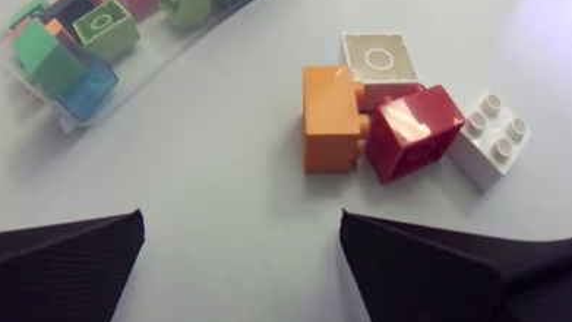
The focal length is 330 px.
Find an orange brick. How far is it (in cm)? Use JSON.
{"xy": [334, 122], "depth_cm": 11.1}
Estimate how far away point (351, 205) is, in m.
0.125
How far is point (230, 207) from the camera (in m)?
0.133
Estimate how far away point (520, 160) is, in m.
0.118
